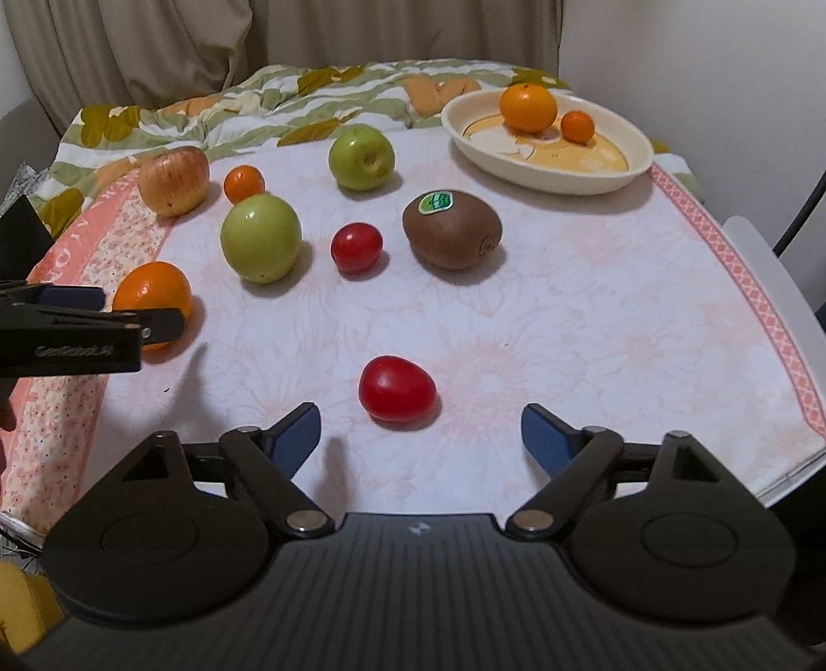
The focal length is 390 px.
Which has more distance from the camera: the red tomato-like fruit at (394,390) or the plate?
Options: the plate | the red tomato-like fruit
the plate

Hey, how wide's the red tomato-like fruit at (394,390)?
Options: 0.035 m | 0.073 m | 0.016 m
0.035 m

